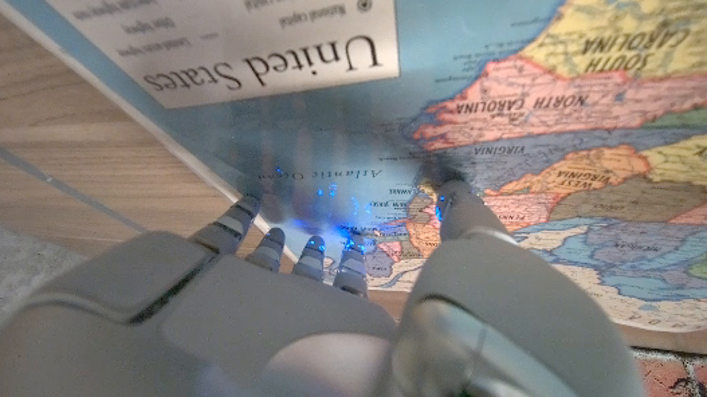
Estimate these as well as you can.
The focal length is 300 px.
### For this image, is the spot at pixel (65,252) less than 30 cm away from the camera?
nope

